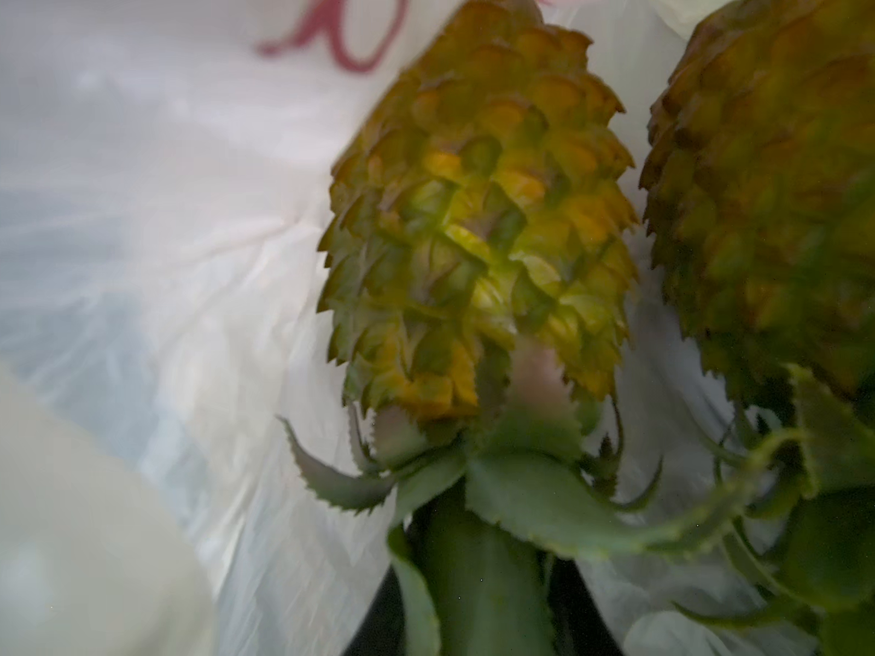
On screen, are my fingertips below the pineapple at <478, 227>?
Yes.

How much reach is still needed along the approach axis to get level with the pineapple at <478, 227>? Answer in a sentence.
Counting only the direction the gripper points, the pineapple at <478, 227> is ahead of the jaw tips by 0.3 in.

